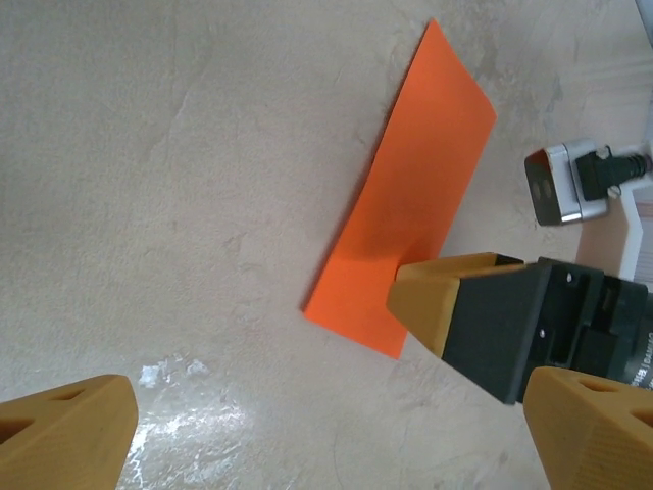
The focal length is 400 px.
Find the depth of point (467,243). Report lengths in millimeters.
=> 313
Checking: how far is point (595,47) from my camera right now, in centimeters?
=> 44.4
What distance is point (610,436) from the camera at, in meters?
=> 0.067
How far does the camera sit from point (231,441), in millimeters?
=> 189
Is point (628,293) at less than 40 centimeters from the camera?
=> yep
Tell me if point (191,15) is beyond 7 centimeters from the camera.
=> yep
